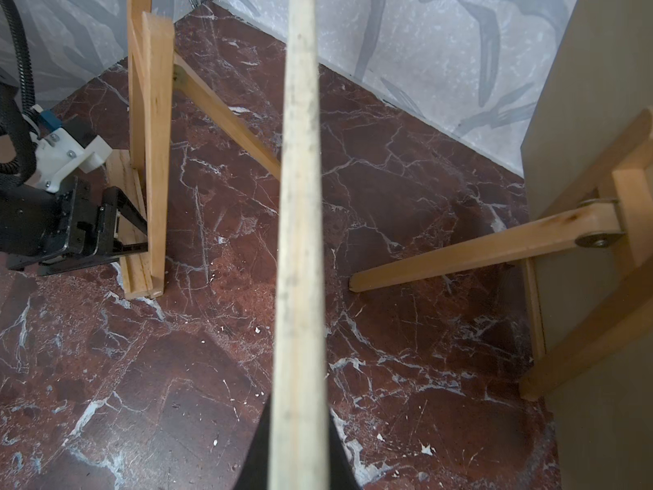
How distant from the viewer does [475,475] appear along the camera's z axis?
0.308 meters

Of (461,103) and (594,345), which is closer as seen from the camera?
(594,345)

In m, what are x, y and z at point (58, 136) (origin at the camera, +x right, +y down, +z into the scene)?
(-0.240, -0.091, 0.219)

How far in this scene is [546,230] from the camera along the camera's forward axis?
8.01 inches

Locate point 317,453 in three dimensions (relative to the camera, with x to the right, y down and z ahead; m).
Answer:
(-0.002, 0.042, 0.059)

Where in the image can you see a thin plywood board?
(298, 212)

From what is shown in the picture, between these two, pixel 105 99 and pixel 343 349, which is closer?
pixel 343 349

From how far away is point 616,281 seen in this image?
20.6 centimetres

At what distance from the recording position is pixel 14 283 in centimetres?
29.8

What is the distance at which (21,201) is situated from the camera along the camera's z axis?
0.625ft

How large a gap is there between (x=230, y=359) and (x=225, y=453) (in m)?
0.086

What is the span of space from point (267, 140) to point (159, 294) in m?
0.266

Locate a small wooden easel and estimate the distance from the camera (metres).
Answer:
(149, 147), 0.185 metres

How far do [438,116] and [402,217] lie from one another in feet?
0.696

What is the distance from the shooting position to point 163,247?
10.35 inches

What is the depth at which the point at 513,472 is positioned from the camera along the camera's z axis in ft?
1.035

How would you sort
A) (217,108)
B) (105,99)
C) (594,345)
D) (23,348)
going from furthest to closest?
(105,99)
(23,348)
(217,108)
(594,345)

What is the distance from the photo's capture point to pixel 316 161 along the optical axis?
0.272ft

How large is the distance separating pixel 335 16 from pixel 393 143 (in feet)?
0.762
